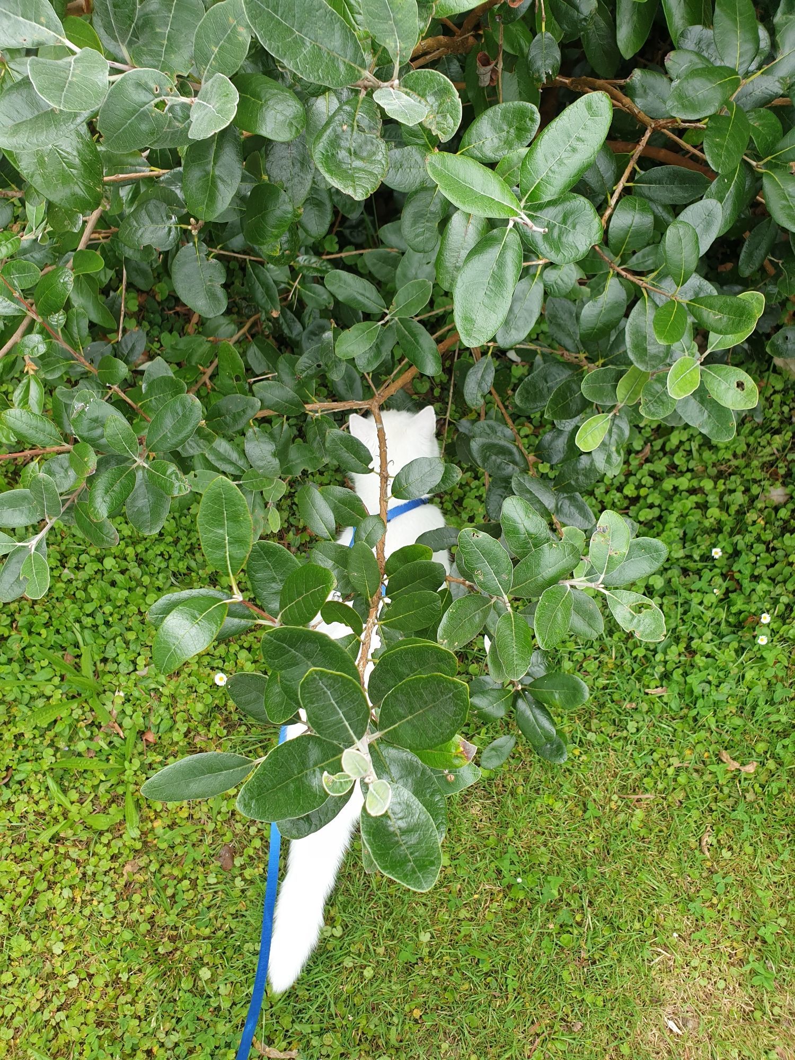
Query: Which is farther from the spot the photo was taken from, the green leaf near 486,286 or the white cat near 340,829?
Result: The white cat, it's more distant.
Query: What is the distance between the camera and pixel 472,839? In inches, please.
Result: Its depth is about 41.7 in.
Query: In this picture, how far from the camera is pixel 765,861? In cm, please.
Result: That's 103.8 cm.
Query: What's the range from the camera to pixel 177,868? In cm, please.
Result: The depth is 106.8 cm.
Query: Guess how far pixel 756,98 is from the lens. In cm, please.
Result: It's 56.2 cm away.
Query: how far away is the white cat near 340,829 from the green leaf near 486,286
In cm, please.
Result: I'd say 61.8 cm.
